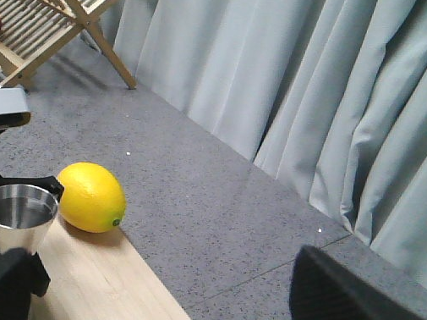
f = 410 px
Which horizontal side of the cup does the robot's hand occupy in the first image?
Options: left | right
right
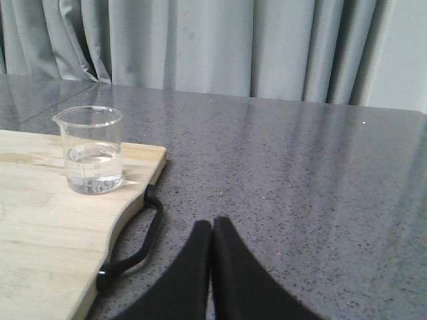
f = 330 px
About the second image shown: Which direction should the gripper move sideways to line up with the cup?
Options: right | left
left
